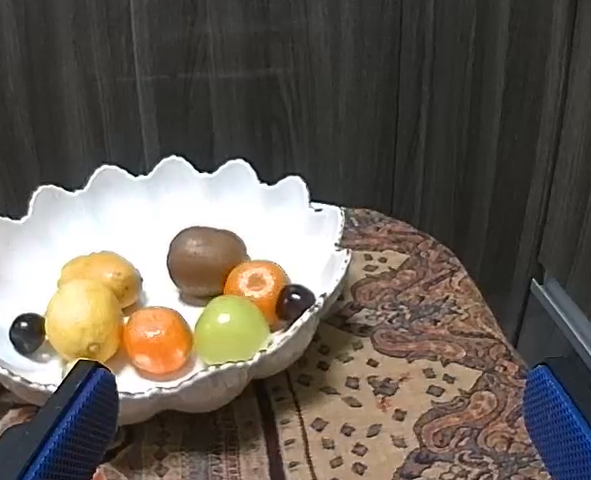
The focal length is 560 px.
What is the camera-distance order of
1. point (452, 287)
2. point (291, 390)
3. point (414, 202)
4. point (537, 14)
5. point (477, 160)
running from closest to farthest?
point (291, 390) → point (452, 287) → point (537, 14) → point (477, 160) → point (414, 202)

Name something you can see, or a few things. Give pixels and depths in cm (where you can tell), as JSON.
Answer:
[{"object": "table cloth", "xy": [403, 446], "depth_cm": 30.3}, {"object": "white scalloped bowl", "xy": [94, 199], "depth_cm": 48.0}, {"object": "green apple", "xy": [230, 328], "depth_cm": 34.0}, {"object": "lemon", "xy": [82, 319], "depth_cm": 33.3}, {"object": "mango", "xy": [105, 273]}, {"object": "kiwi", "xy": [205, 260], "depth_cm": 39.8}]

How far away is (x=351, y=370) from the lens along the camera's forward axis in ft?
1.196

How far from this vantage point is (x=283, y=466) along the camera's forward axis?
299 millimetres

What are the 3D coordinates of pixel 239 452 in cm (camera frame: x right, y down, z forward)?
(-3.3, 12.3, 30.9)

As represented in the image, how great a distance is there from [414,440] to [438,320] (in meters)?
0.120

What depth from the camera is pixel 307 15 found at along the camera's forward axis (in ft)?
2.539

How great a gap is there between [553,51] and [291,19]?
423 mm

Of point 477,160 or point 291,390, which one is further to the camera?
point 477,160

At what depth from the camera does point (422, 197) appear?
922 mm

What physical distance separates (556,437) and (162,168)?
1.479 ft

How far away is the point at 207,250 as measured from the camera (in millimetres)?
401

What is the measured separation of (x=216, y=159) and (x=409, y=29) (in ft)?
1.183

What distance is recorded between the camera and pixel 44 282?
424 mm

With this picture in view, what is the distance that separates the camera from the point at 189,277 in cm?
40.1

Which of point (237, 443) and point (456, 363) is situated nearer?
point (237, 443)

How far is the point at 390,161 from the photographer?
0.905 m

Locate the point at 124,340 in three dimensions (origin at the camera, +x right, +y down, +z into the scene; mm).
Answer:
(-110, 65, 348)
